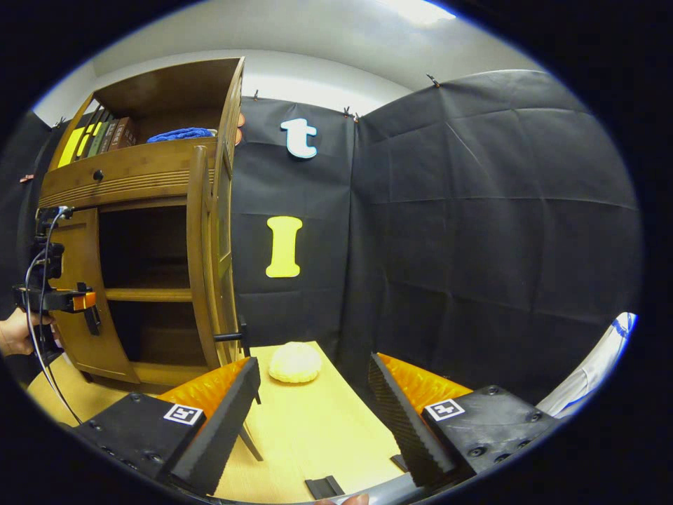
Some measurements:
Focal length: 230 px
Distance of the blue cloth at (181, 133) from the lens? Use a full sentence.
The camera is separated from the blue cloth at (181, 133) by 39.7 cm.
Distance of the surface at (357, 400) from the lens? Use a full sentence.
The camera is separated from the surface at (357, 400) by 51.7 cm.
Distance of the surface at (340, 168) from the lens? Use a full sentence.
The camera is separated from the surface at (340, 168) by 118.7 cm.
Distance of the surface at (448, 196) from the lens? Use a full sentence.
The camera is separated from the surface at (448, 196) by 74.0 cm.
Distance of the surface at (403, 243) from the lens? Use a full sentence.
The camera is separated from the surface at (403, 243) by 94.0 cm.
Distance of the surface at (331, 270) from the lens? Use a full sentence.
The camera is separated from the surface at (331, 270) by 121.4 cm.
